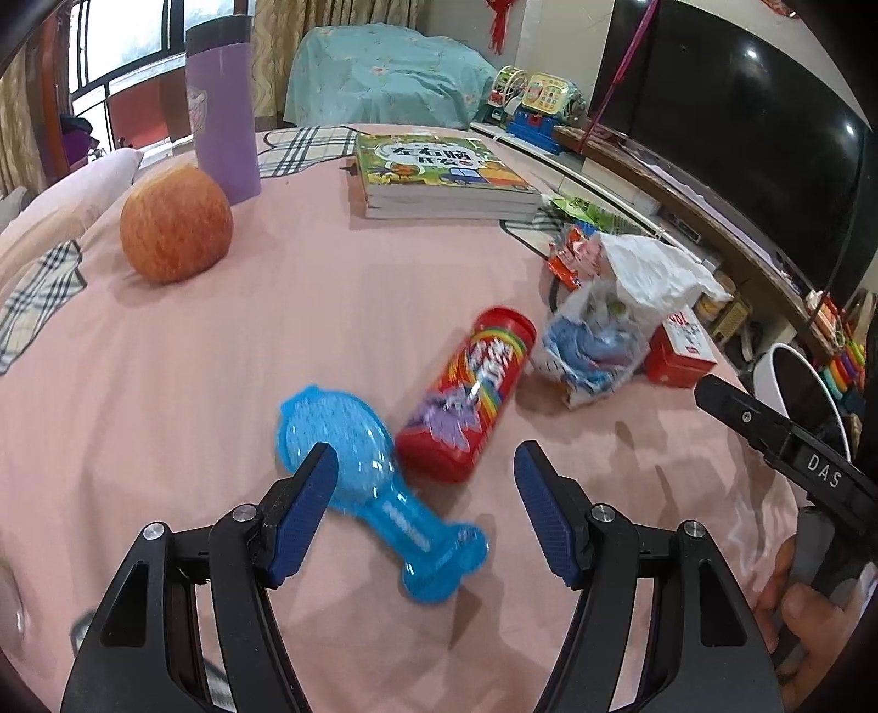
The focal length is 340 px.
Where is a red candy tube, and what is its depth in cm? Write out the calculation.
Pixel: (472, 395)
Edges: (440, 374), (500, 416)
Size in pixels = √((500 − 440)² + (416 − 374)²) = 73 px
True size ≈ 3.1 cm
Depth = focal length × true size / size in pixels = 340 × 3.1 / 73 = 14.4 cm
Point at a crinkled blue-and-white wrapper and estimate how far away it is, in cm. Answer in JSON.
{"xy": [593, 351], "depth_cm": 15.8}
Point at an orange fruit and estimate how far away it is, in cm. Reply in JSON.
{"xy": [176, 225], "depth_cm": 16.6}
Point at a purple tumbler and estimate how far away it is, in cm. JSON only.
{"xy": [223, 110], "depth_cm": 19.4}
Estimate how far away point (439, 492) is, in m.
0.134
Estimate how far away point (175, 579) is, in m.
0.051
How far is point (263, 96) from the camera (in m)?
1.405
